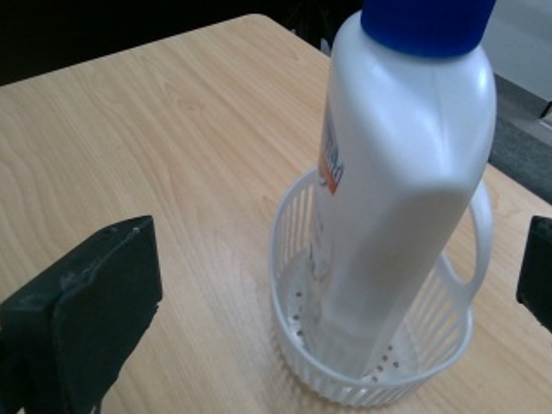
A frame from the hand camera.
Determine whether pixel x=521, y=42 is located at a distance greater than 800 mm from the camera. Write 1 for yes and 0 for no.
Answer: 1
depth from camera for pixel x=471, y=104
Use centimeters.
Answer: I'd say 10 cm.
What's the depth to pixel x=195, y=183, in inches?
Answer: Depth: 14 in.
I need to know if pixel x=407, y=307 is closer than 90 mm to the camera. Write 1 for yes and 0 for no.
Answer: 0
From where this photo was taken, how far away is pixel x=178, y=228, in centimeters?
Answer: I'd estimate 33 cm.
